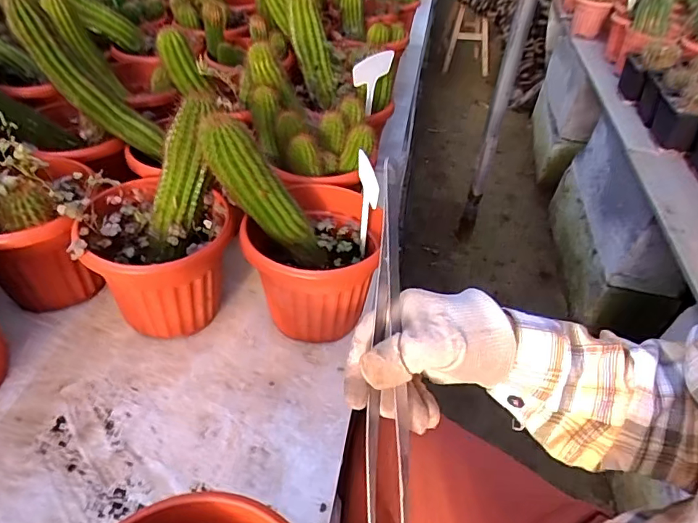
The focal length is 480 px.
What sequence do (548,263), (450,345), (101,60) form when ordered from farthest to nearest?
(548,263)
(101,60)
(450,345)

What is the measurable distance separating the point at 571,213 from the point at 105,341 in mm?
1408

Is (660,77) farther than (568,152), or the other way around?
(568,152)

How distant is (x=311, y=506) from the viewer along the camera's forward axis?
0.516 m

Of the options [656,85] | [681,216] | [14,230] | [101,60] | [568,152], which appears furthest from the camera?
[568,152]

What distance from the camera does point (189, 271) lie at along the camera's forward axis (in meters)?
0.581

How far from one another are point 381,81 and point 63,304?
60.7 centimetres

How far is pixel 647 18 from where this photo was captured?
155.1 cm

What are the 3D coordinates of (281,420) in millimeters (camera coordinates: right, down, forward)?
(-83, 195, 590)

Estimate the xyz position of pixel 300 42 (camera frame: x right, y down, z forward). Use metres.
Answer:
(-0.088, -0.397, 0.871)

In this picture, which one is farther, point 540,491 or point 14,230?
point 14,230

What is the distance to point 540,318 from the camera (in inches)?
13.69

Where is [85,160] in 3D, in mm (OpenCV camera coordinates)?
(-395, -151, 722)

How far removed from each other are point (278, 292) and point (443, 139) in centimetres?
183.3

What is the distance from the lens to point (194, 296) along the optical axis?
24.50 inches

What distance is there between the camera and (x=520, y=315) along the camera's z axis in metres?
0.347

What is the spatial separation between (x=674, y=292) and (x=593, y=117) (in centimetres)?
81.4

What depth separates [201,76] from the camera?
0.806m

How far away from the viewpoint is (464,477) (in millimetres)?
528

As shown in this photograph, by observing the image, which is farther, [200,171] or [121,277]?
[200,171]

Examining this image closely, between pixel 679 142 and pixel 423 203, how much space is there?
79.2 cm

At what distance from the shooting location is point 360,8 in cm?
114.9

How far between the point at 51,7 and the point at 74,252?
0.507 meters
